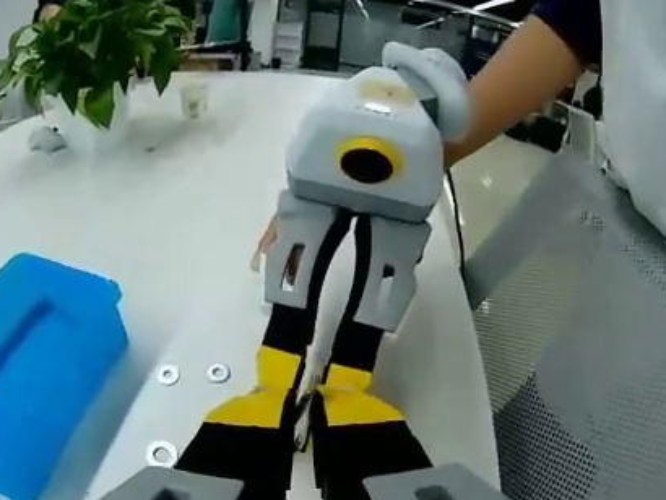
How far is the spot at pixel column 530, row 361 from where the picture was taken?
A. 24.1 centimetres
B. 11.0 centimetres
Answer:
A. 24.1 centimetres
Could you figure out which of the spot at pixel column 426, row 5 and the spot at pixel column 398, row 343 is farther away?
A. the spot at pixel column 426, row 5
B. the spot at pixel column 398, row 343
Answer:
A. the spot at pixel column 426, row 5
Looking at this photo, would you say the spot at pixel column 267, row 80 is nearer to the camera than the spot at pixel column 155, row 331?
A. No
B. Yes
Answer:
A. No
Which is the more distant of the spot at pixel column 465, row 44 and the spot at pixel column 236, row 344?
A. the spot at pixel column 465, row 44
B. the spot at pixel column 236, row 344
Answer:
A. the spot at pixel column 465, row 44
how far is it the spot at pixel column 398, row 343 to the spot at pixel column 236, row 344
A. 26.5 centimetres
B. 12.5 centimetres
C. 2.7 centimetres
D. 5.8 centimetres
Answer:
B. 12.5 centimetres
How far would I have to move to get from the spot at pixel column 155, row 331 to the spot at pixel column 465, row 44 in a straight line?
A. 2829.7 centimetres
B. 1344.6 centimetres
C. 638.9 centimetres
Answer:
C. 638.9 centimetres
